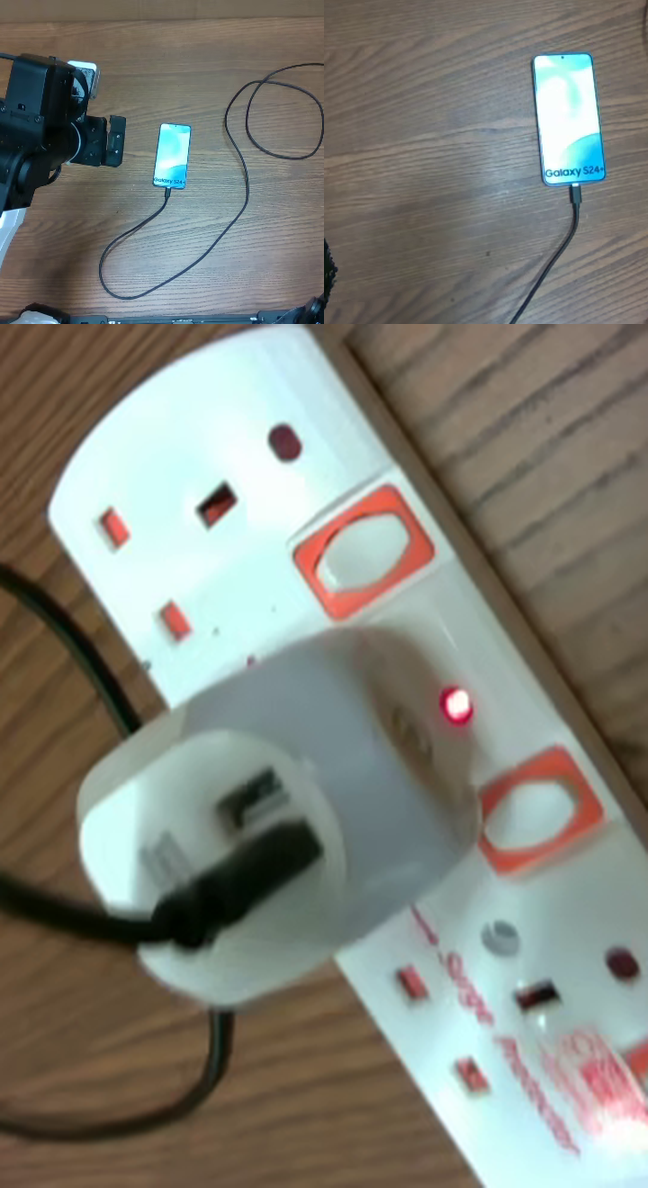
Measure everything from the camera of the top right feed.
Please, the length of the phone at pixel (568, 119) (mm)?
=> Judging from the image, the phone at pixel (568, 119) is about 158 mm long.
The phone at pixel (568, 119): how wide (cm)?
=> In reality, the phone at pixel (568, 119) is 7.7 cm wide.
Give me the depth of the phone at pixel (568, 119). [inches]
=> Looking through the camera, the phone at pixel (568, 119) is about 16.8 in away.
